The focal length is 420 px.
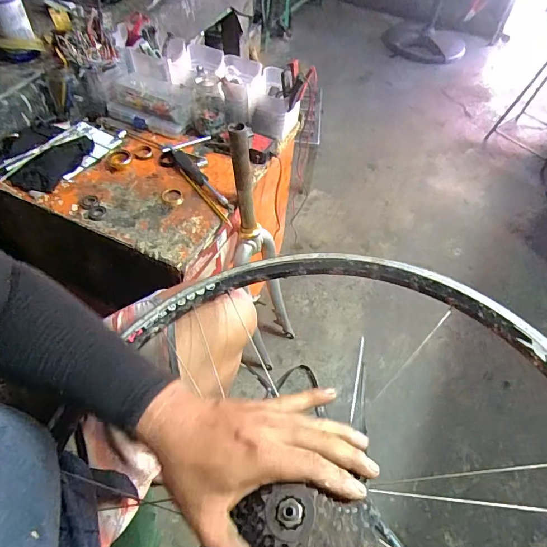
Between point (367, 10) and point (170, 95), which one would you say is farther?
point (367, 10)

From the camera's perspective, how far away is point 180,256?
66.3 cm

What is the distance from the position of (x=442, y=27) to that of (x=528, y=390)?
6.071 ft

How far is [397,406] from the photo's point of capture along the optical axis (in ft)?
3.38

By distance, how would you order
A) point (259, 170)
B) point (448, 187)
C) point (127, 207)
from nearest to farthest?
point (127, 207), point (259, 170), point (448, 187)

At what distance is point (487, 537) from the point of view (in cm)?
85.6

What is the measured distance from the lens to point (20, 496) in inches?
13.04

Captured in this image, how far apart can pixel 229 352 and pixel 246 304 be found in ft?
0.22

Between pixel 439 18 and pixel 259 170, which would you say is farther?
pixel 439 18

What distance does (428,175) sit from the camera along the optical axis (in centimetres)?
153.7

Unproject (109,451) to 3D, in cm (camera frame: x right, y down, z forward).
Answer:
(-19.8, 21.5, 50.8)

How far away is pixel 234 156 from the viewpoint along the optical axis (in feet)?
2.21

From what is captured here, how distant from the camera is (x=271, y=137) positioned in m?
0.83

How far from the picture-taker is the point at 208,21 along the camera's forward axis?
1.19 metres

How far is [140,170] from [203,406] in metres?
0.56

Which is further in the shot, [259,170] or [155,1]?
[155,1]

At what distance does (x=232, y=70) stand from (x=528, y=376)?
1041mm

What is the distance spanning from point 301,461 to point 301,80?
0.65 m

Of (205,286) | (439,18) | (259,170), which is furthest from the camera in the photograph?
(439,18)

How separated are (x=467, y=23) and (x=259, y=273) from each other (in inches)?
86.04

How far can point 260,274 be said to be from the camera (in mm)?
521

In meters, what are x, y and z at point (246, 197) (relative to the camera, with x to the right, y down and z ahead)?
(-0.047, -0.132, 0.723)

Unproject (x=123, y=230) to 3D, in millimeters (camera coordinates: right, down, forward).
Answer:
(-244, -71, 685)
